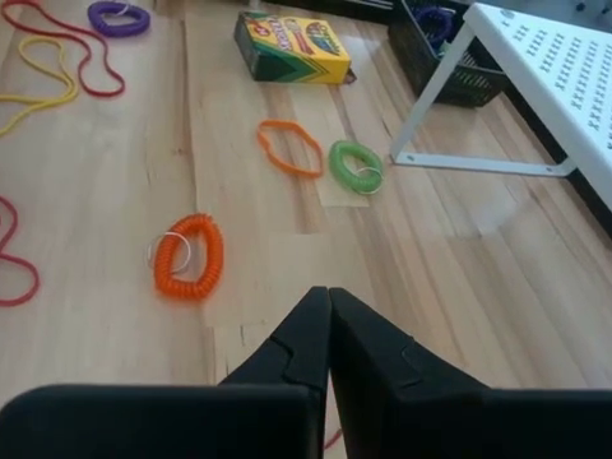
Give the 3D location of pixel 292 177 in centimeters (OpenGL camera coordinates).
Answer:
(-1.1, 4.0, -32.3)

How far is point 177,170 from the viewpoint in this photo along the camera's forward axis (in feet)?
0.964

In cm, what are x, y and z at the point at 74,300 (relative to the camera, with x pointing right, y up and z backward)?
(-12.5, -3.8, -21.9)

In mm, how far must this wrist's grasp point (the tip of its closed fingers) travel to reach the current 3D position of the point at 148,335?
149

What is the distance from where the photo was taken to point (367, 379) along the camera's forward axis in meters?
0.068

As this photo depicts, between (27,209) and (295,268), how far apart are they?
16.7cm

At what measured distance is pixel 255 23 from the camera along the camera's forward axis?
0.391m

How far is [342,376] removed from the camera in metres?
0.085

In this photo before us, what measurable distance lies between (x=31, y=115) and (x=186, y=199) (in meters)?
0.127

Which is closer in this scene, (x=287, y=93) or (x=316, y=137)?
(x=316, y=137)

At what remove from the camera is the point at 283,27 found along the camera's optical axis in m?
0.403

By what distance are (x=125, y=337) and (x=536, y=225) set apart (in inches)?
13.78

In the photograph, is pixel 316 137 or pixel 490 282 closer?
pixel 490 282

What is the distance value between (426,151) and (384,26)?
9.27 inches

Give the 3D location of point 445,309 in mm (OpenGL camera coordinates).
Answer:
(97, -56, -291)

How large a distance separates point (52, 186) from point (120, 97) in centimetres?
10.1

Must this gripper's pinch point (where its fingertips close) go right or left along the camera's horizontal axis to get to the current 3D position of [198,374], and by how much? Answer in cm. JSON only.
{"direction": "left", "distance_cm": 6.4}

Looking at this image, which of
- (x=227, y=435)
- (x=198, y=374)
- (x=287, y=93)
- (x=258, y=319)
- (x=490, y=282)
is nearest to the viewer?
(x=227, y=435)

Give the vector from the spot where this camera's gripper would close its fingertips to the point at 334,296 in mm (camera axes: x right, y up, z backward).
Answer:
(-1, 3, 10)

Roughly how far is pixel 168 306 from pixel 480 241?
0.249 meters

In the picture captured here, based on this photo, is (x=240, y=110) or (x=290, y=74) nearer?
(x=240, y=110)

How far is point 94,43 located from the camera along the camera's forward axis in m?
0.350

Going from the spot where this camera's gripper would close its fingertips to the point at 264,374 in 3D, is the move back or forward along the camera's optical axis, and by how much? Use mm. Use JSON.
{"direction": "back", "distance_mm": 48}

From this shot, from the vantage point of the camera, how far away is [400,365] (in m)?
0.065

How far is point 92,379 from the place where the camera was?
200 mm

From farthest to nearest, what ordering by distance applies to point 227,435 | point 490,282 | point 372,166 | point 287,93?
point 287,93, point 372,166, point 490,282, point 227,435

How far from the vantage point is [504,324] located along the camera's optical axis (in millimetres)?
298
